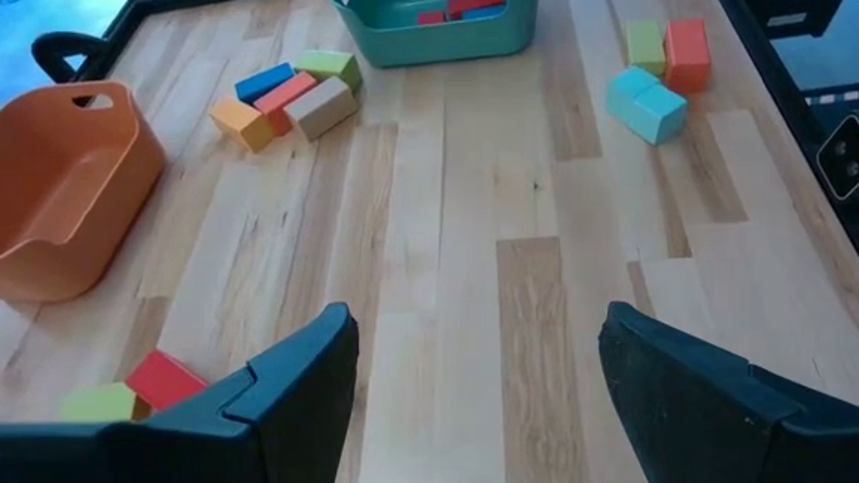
[request] Using the green block at [325, 63] as the anchor, say whether the orange cube at [685, 39] is right or left of it in the image.
[reply] right
[request] For the green block at [325, 63] to reach the location of the blue block at [265, 81], what distances along the camera's left/right, up/down and forward/back are needed? I need it in centimetres.
[reply] 6.1 centimetres left, 1.9 centimetres down, 0.1 centimetres back
[request] If the robot picked up the tan block at [325, 106], would it need to carry it left or right to reach the orange cube at [685, 39]?
[reply] right
[request] Is the gripper opening of 6 centimetres wide enough to fit around the tan block at [325, 106]?
[reply] yes
